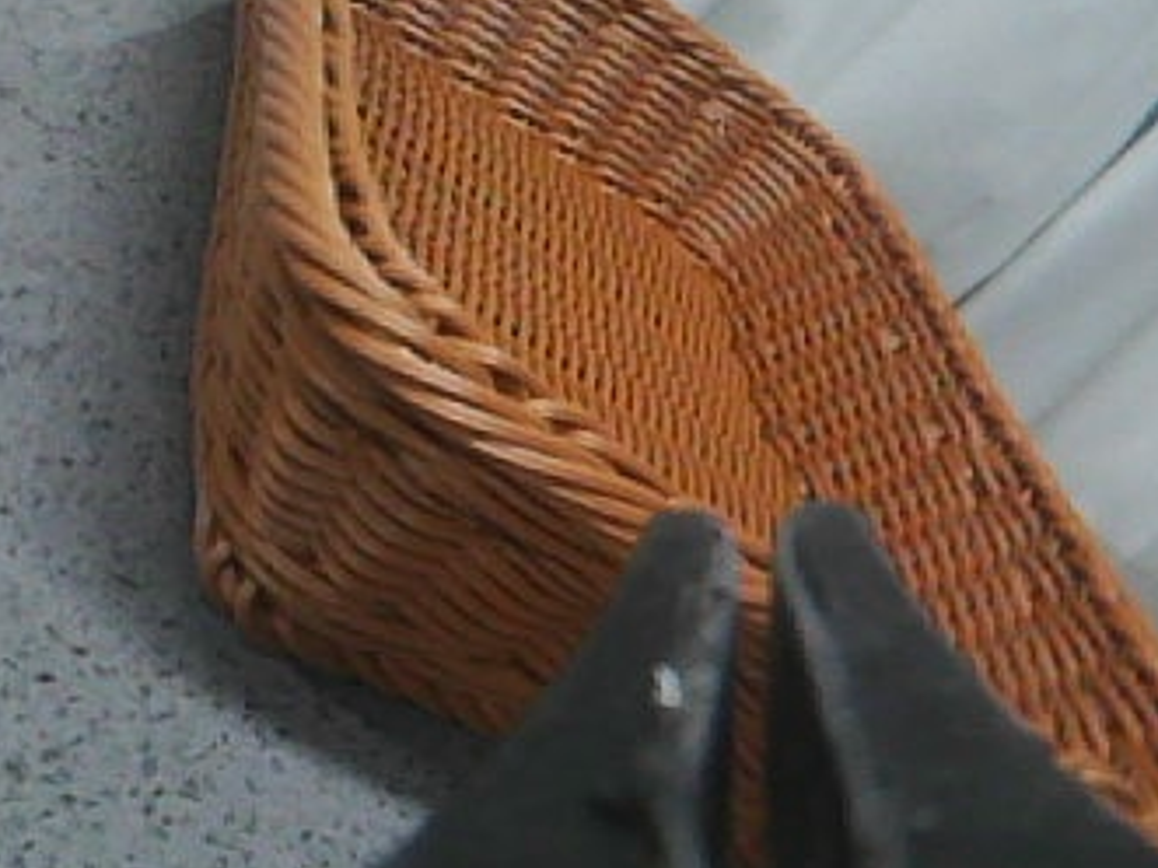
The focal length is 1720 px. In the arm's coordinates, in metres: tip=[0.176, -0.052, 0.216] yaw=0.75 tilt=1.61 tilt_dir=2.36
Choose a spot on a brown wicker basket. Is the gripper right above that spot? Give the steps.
Brown wicker basket: at (544, 400)
Spot straight below the gripper: below the image
Error right in the image ≈ 0.000 m
Error up in the image ≈ 0.110 m
Image right, in the arm's axes = (cos(yaw), sin(yaw)) = (cos(0.75), sin(0.75)) = (0.732, 0.682)
Image up, in the arm's axes = (-sin(yaw), cos(yaw)) = (-0.682, 0.732)
Move = error right × image right + error up × image up = 0.000 × (0.732, 0.682) + 0.110 × (-0.682, 0.732) = (-0.075, 0.081) m
Target = tip + move = (0.176, -0.052) + (-0.075, 0.081) = (0.101, 0.029) m
Distance to move = √((-0.075)² + 0.081²) = 0.110 m
Lined up (within 0.02 m)? 0.110 ≥ 0.02, so no
